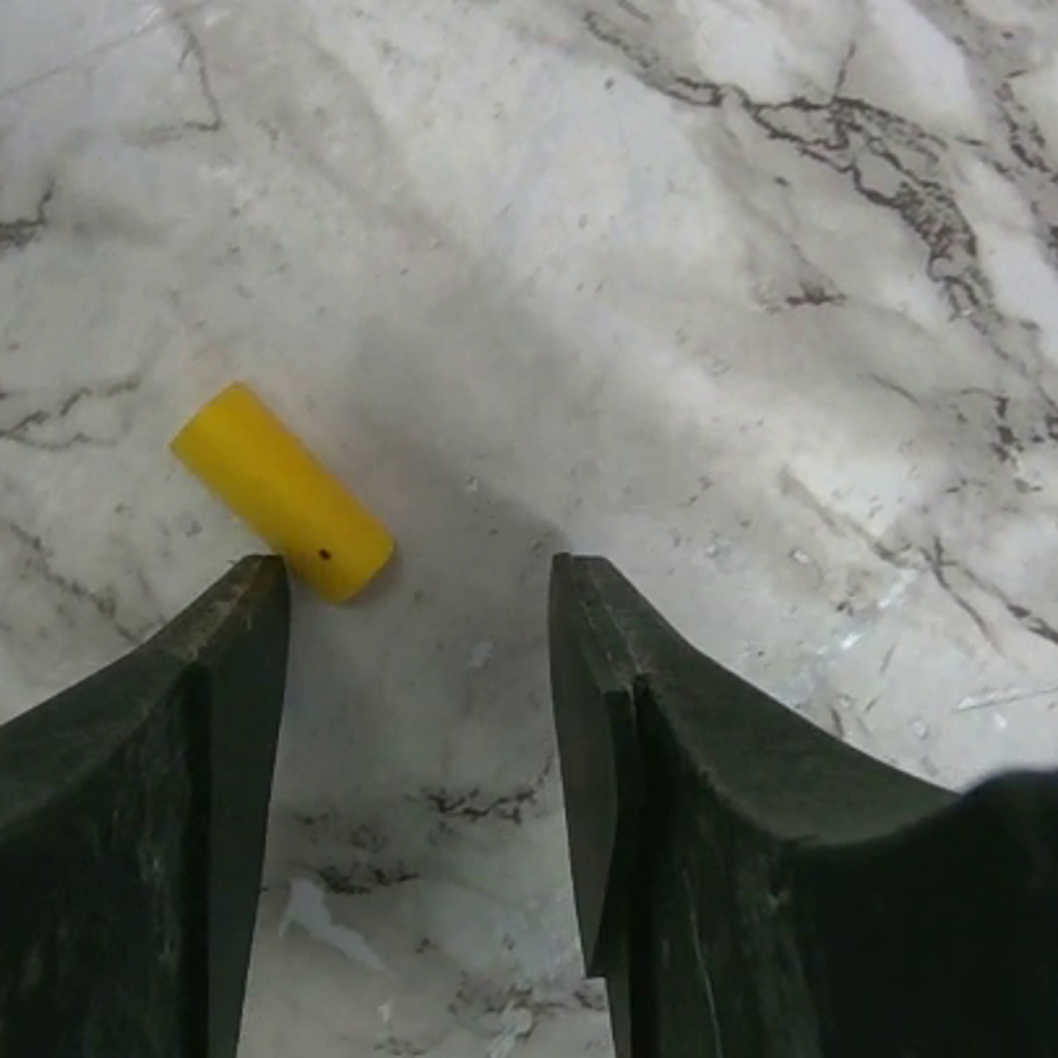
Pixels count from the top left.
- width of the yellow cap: 0.5in
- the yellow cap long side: 1.2in
